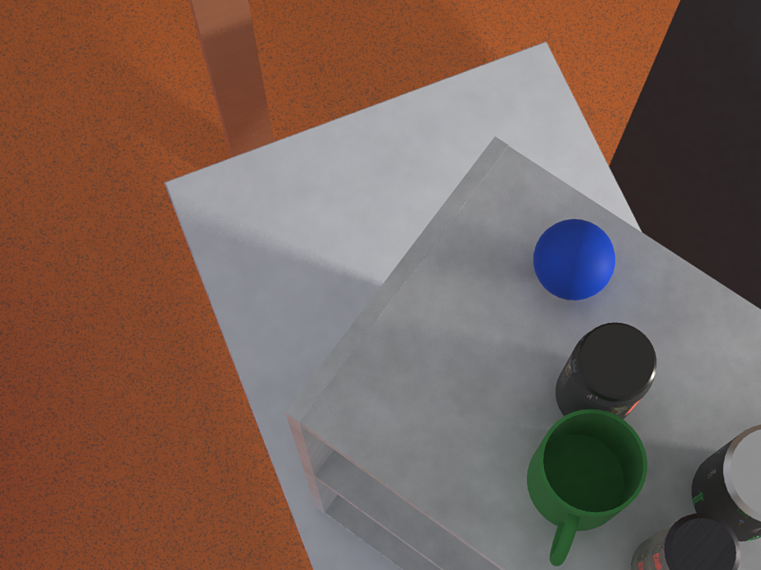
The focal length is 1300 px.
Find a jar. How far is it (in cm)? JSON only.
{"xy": [607, 371], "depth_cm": 95.6}
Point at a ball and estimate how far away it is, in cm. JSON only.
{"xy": [574, 259], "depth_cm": 103.7}
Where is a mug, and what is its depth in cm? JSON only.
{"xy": [585, 474], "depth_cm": 104.5}
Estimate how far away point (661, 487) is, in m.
1.046
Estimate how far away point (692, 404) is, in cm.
106.8
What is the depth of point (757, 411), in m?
1.066
